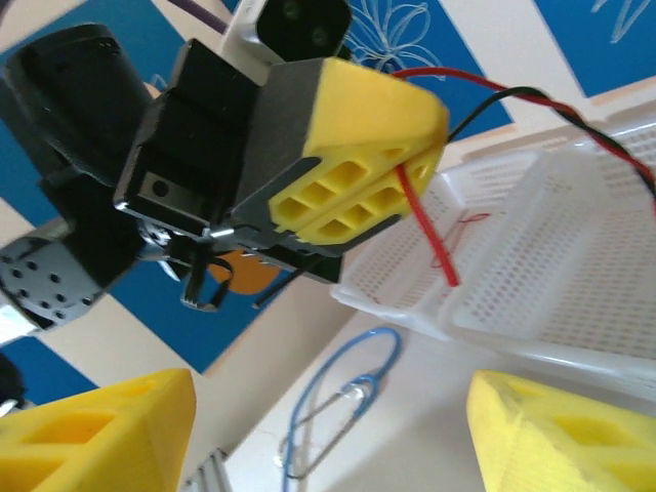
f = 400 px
**The light-blue stethoscope seen at (338,400) is how far from the camera (metres)? Number only.**
0.636

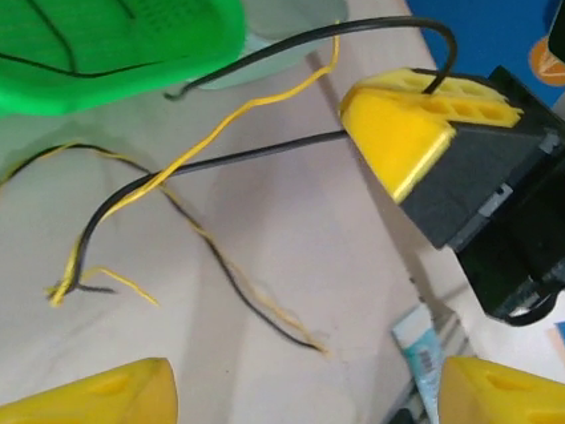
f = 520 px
**The worktop seen at (298,230) is how far from the camera (metres)? Number only.**
0.562

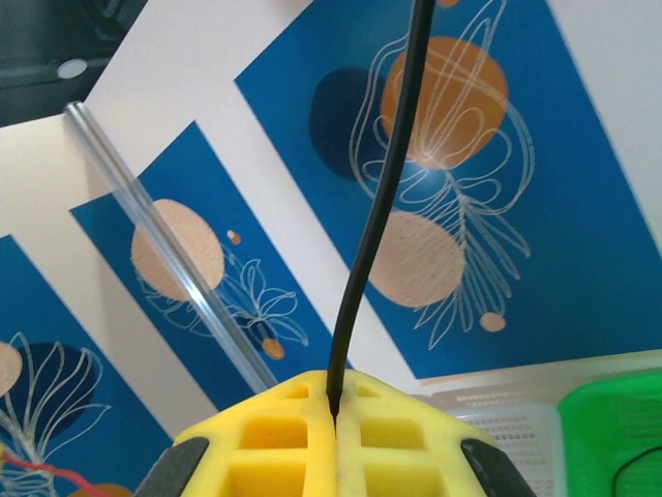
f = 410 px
**Pixel (213,379) is how far from the camera (metres)? Number only.**
0.912

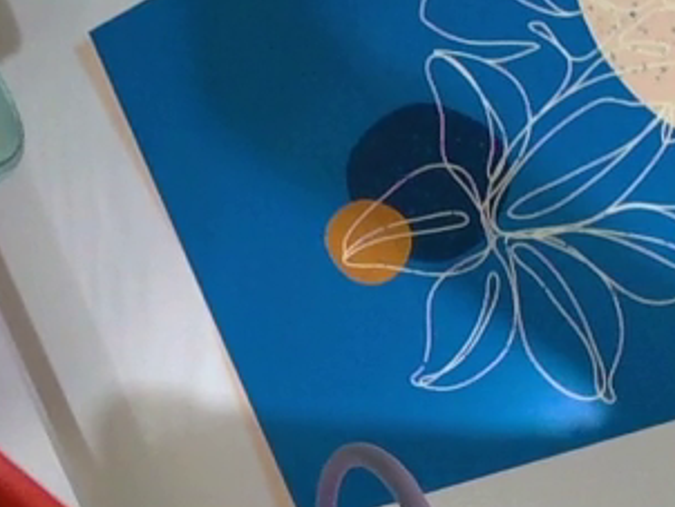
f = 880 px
**Pixel (229,289) is how far from the camera (metres)? Number only.**
0.664

